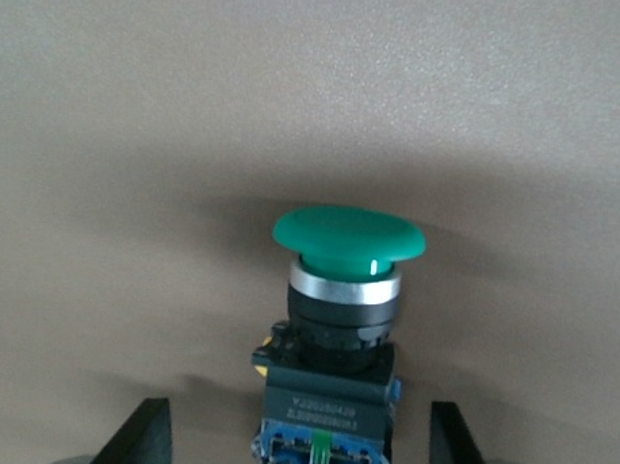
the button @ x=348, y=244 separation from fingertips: 2.7 inches
